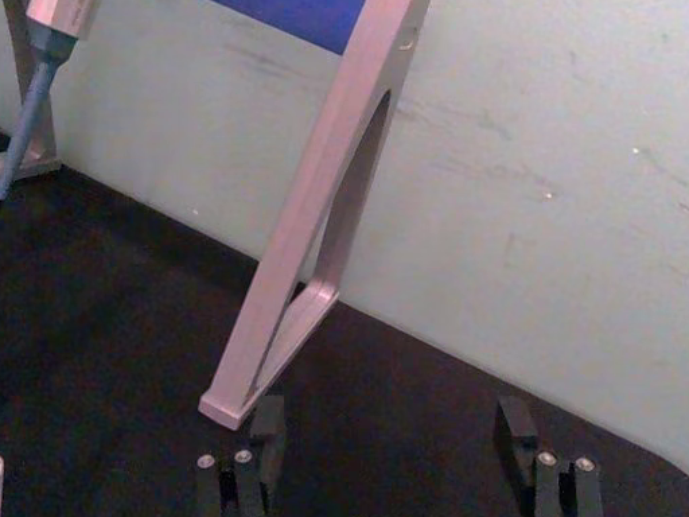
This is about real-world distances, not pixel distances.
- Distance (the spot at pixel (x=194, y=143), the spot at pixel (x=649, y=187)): 35.2 centimetres
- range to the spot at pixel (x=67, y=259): 38.1 centimetres
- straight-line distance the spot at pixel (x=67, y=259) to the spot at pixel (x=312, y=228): 21.1 centimetres
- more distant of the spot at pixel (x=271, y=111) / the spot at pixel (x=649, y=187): the spot at pixel (x=271, y=111)
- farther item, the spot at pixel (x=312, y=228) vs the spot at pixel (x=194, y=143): the spot at pixel (x=194, y=143)
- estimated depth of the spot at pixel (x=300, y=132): 41.7 centimetres
